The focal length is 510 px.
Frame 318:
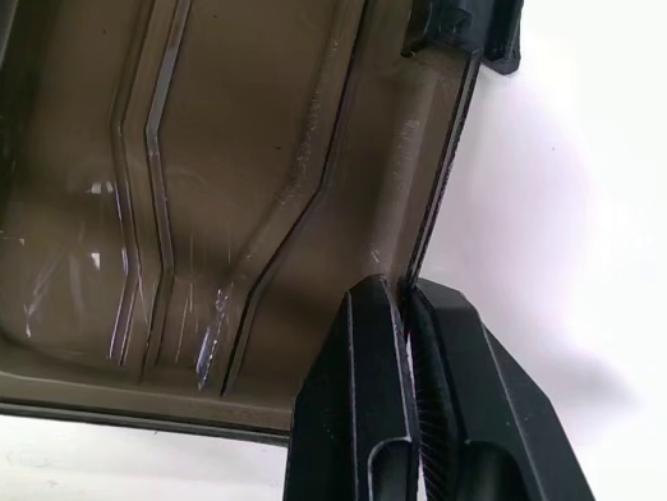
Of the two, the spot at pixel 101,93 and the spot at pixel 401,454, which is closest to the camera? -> The spot at pixel 401,454 is closer to the camera.
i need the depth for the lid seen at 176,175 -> Depth: 0.095 m.
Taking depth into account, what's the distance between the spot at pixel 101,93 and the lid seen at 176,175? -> The distance is about 0.020 m.
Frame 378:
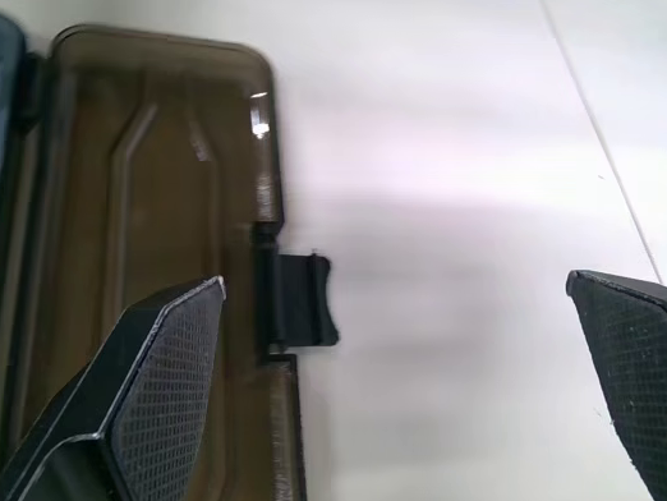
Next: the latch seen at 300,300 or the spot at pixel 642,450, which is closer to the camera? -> The spot at pixel 642,450 is nearer the lens.
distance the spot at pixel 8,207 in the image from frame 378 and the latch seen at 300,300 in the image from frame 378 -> approx 0.100 m
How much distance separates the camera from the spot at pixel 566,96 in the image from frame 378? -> The depth is 0.285 m.
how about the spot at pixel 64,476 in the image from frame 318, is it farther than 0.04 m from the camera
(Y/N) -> Y
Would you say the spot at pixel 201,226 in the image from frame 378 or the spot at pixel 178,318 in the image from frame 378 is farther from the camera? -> The spot at pixel 201,226 in the image from frame 378 is the more distant one.
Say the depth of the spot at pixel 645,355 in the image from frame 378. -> Depth: 0.077 m.
